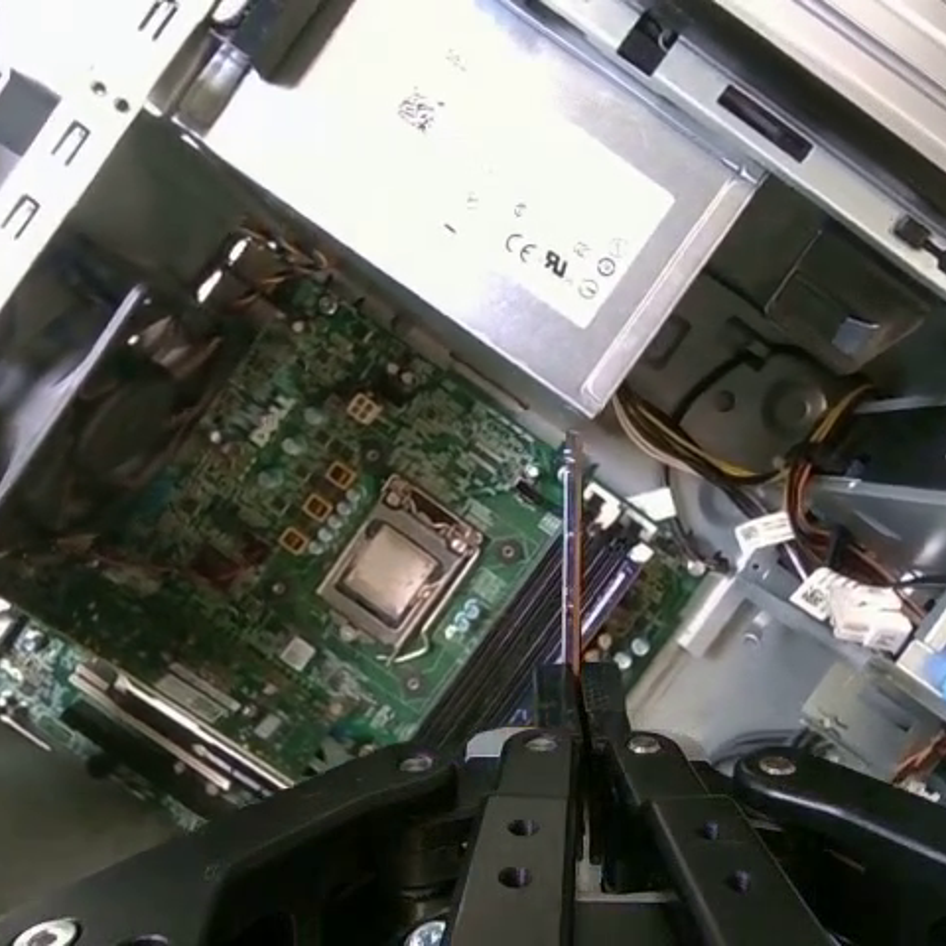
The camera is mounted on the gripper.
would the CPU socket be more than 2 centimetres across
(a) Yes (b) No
a
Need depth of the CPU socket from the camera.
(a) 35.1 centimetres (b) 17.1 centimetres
a
